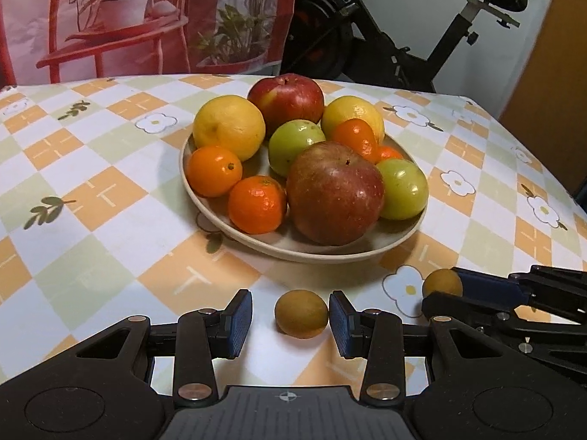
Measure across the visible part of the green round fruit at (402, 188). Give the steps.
True span ≈ 4.3 cm
Endpoints: (401, 159), (405, 219)
Span in pixels = sqrt((405 - 401)^2 + (219 - 159)^2) = 60 px
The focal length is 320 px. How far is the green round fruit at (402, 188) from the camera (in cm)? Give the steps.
Depth = focal length * true span / span in pixels = 320 * 4.3 / 60 = 22.9 cm
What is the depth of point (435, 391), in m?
0.06
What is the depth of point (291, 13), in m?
1.08
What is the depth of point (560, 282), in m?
0.15
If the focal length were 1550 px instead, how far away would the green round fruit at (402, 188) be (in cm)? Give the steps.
Depth = focal length * true span / span in pixels = 1550 * 4.3 / 60 = 111.1 cm
